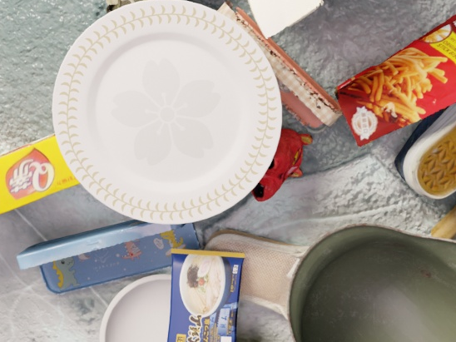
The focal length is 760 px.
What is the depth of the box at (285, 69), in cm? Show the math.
Edges: (218, 8), (335, 121)
Physical size ≈ 18.5 cm
Apparent size = √((335 − 218)² + (121 − 8)²) = 163 px
Depth = focal length × physical size / apparent size = 760 × 18.5 / 163 = 86.3 cm
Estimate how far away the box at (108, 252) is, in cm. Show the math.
Edges: (22, 268), (195, 229)
Physical size ≈ 21.4 cm
Apparent size = √((195 − 22)² + (268 − 229)²) = 177 px
Depth = focal length × physical size / apparent size = 760 × 21.4 / 177 = 91.9 cm
